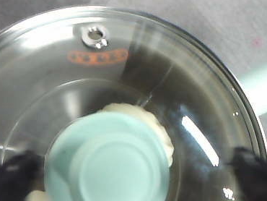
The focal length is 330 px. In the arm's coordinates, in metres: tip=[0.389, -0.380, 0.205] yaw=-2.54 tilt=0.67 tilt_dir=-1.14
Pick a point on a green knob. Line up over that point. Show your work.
Green knob: pixel (111, 174)
Spot straight below the gripper: (137, 158)
Offset right in the image ≈ -0.010 m
Offset up in the image ≈ -0.006 m
Image right, in the arm's axes = (cos(yaw), sin(yaw)) = (cos(-2.54), sin(-2.54)) = (-0.824, -0.566)
Image up, in the arm's axes = (-sin(yaw), cos(yaw)) = (0.566, -0.824)
Move = offset right × image right + offset up × image up = -0.010 × (-0.824, -0.566) + (-0.006) × (0.566, -0.824) = (0.005, 0.011) m
New position = tip + move = (0.389, -0.380) + (0.005, 0.011) = (0.394, -0.369) m
Length of the move = √(0.005² + 0.011²) = 0.012 m
Already lined up (within 0.02 m)? 0.012 < 0.02, so yes
